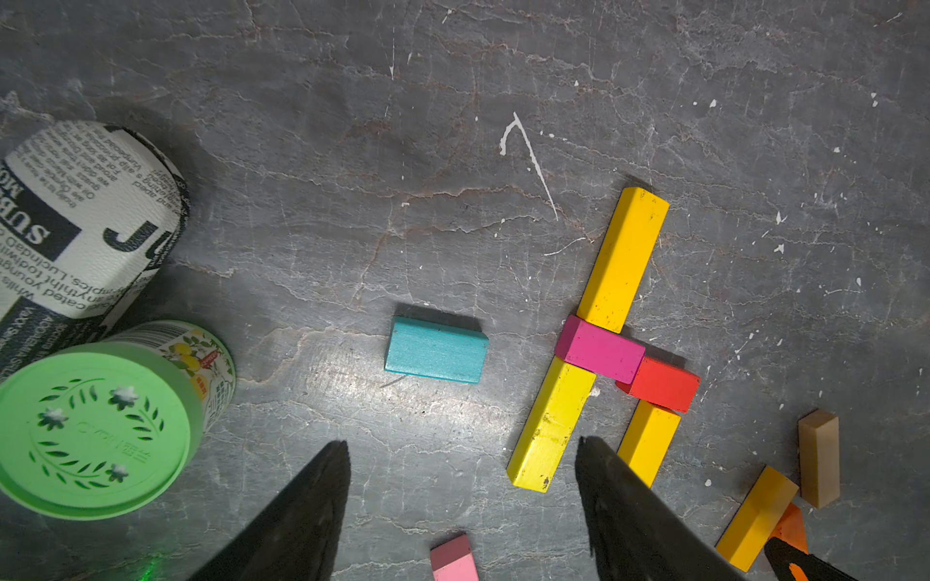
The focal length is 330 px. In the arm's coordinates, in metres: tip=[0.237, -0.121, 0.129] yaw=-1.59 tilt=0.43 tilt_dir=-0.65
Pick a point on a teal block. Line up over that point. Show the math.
Teal block: pixel (431, 349)
Where the gripper would land: (418, 346)
Gap right in the image ~ 0.007 m
Gap up in the image ~ -0.003 m
Image right, in the arm's axes = (cos(yaw), sin(yaw)) = (cos(-1.59), sin(-1.59)) = (-0.019, -1.000)
Image up, in the arm's axes = (-sin(yaw), cos(yaw)) = (1.000, -0.019)
Move = gap right * image right + gap up * image up = 0.007 * (-0.019, -1.000) + (-0.003) * (1.000, -0.019) = (-0.003, -0.007) m
Target = tip + move = (0.237, -0.121) + (-0.003, -0.007) = (0.234, -0.128) m
Length of the move = sqrt((-0.003)**2 + (-0.007)**2) = 0.008 m
Lined up before the move (within 0.02 m)? 0.008 < 0.02, so yes
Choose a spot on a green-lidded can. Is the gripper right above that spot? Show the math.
Green-lidded can: pixel (108, 412)
Where the gripper would land: (418, 346)
Gap right in the image ~ -0.130 m
Gap up in the image ~ -0.004 m
Image right, in the arm's axes = (cos(yaw), sin(yaw)) = (cos(-1.59), sin(-1.59)) = (-0.019, -1.000)
Image up, in the arm's axes = (-sin(yaw), cos(yaw)) = (1.000, -0.019)
Move = gap right * image right + gap up * image up = -0.130 * (-0.019, -1.000) + (-0.004) * (1.000, -0.019) = (-0.002, 0.130) m
Target = tip + move = (0.237, -0.121) + (-0.002, 0.130) = (0.235, 0.009) m
Length of the move = sqrt((-0.002)**2 + 0.130**2) = 0.130 m
Lined up (within 0.02 m)? 0.130 >= 0.02, so no
